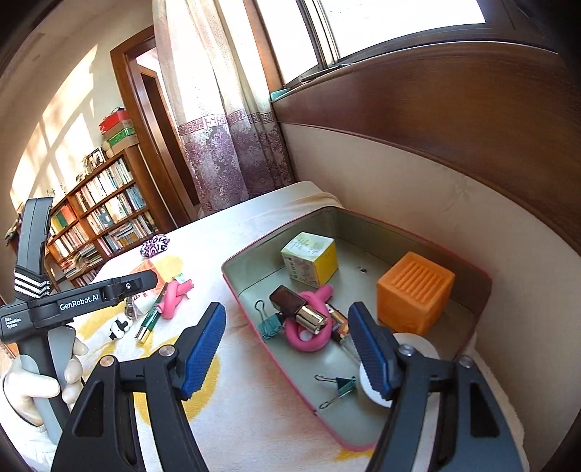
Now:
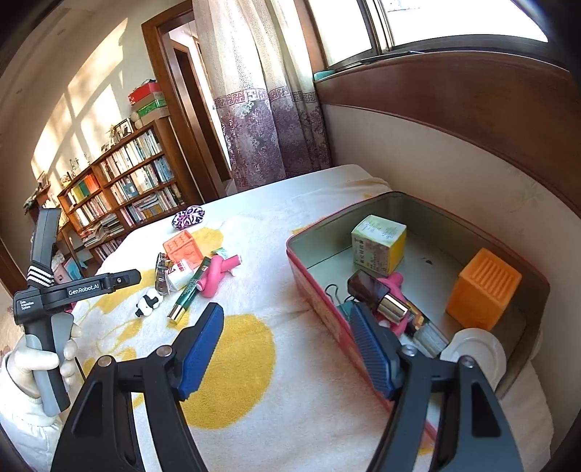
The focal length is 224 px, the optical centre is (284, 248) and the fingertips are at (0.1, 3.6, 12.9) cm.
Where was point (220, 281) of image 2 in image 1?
[178, 304]
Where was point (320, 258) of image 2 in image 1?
[261, 276]
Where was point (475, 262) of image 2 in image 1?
[398, 267]
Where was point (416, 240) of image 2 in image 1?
[353, 251]
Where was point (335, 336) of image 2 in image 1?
[265, 347]
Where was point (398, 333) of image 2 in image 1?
[322, 342]
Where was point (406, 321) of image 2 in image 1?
[329, 330]
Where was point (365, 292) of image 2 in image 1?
[283, 306]
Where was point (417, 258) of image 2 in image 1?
[352, 268]
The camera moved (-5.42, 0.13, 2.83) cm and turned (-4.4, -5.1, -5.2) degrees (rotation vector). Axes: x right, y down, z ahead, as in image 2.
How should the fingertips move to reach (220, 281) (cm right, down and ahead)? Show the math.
Match in image 1: (178, 304)
Lens distortion: too large to triangulate
Depth ≈ 31.9 cm
Right of the camera ≈ -9.5 cm
Down from the camera ≈ 4.9 cm
From the fingertips = (right, down, depth) - fingertips = (-9.5, 4.9, 31.9) - (0.1, 3.6, 12.9) = (-9.6, 1.3, 19.0) cm
If I closed now, would that point be between the fingertips? no
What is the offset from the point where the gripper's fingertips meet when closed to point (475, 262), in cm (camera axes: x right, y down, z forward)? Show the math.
Match in image 1: (398, 267)
Lens distortion: too large to triangulate
Depth ≈ 14.6 cm
Right of the camera ≈ 17.1 cm
Down from the camera ≈ 1.3 cm
From the fingertips = (right, down, depth) - fingertips = (17.1, 1.3, 14.6) - (0.1, 3.6, 12.9) = (17.0, -2.3, 1.7) cm
If I closed now, would that point be between the fingertips? no
